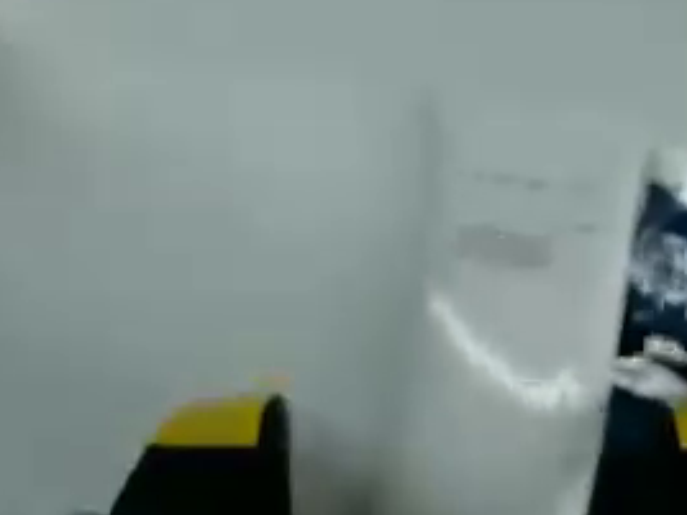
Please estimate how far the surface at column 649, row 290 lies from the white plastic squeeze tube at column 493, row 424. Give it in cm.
5.6
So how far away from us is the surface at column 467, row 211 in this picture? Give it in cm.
14.6
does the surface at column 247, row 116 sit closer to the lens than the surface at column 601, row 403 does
no
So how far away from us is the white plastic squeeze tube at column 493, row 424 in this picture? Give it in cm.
13.5
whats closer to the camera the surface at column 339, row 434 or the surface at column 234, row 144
surface at column 339, row 434
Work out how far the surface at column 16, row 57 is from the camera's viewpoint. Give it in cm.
19.8
